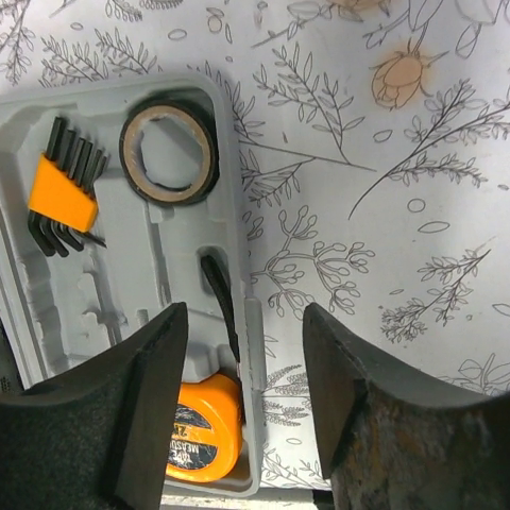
Operator: Find the displacement vector from the gripper fingertips to the round tape measure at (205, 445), in cm, with components along the camera axes, x right, y down, z forward.
Robot: (-1.9, 7.2, 5.2)
